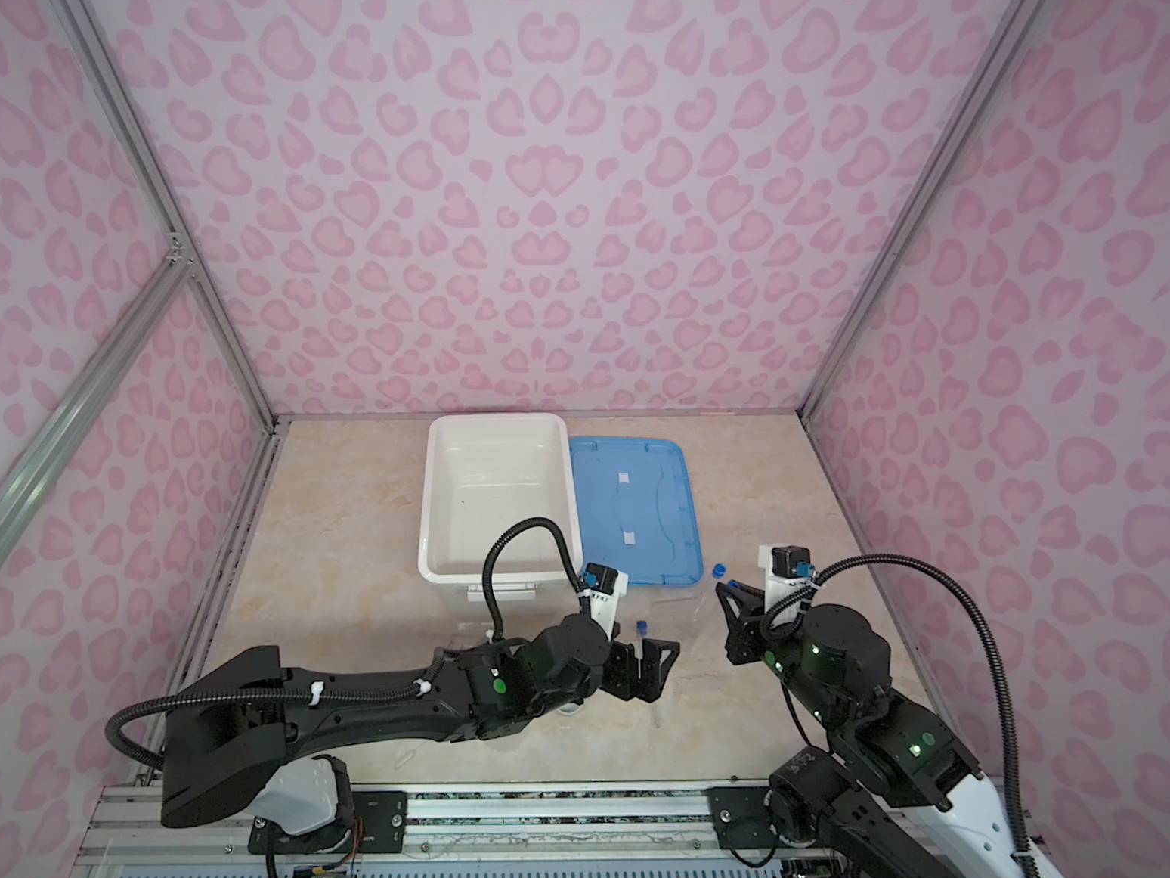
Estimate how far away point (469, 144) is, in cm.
86.2
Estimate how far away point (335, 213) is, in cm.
93.2
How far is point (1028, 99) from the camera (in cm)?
73.6
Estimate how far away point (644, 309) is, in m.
1.079
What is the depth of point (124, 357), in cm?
77.0
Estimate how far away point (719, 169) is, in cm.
88.2
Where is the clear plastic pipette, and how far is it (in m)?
(398, 764), 0.803 m
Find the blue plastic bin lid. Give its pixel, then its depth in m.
(636, 516), 1.063 m
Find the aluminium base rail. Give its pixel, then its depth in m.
(615, 835), 0.738 m
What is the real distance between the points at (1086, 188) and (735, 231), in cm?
42.2
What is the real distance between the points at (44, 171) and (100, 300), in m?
0.162
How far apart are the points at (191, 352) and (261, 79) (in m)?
0.459
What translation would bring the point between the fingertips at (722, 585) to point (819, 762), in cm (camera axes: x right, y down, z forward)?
8.8, 19.4, -6.9
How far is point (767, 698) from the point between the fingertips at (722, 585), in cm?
25.5
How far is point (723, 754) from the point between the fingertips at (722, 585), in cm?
26.6
